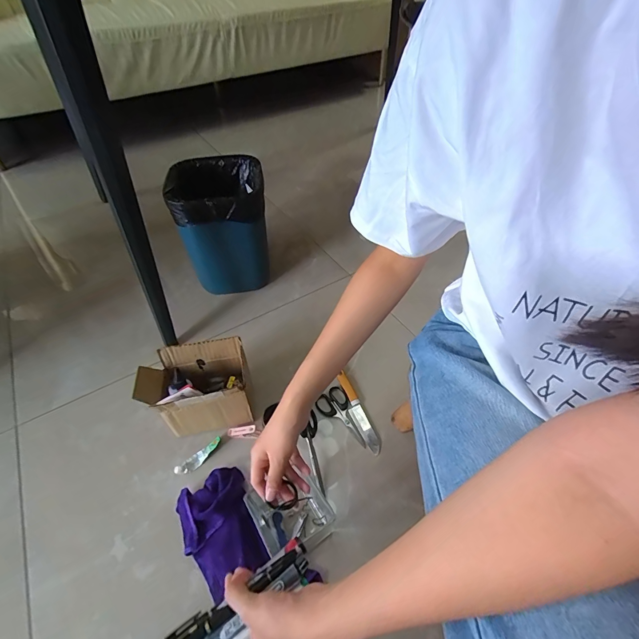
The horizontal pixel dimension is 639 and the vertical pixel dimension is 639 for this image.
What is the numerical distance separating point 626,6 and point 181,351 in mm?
627

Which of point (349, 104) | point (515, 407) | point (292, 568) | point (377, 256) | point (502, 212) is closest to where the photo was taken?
point (502, 212)

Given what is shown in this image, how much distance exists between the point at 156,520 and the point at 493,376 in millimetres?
560

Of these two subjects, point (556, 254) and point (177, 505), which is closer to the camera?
point (556, 254)

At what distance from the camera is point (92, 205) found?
1211 millimetres

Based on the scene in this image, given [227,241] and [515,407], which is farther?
[227,241]

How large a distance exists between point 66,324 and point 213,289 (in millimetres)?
359

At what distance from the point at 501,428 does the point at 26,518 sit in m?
0.730

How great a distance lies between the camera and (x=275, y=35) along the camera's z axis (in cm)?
140.8

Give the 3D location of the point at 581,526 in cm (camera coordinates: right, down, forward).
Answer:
(12.8, 10.1, 16.9)

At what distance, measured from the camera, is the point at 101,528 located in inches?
21.90

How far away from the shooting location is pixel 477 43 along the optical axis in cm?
18.5

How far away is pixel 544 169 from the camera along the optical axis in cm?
20.4

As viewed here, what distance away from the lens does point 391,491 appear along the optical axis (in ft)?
1.931

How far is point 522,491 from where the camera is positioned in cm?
19.4

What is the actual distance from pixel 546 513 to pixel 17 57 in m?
1.887

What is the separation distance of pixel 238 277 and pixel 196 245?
13.4cm

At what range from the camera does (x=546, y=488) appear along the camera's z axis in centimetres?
18.6

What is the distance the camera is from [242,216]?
0.743 metres

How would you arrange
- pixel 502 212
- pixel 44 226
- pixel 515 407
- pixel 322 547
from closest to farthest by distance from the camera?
pixel 502 212 < pixel 515 407 < pixel 322 547 < pixel 44 226

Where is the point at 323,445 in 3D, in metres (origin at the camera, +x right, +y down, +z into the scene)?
(0.007, 0.234, 0.638)

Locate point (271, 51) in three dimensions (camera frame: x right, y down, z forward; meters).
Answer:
(-0.204, -1.133, 1.458)

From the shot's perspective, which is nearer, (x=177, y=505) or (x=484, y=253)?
(x=484, y=253)
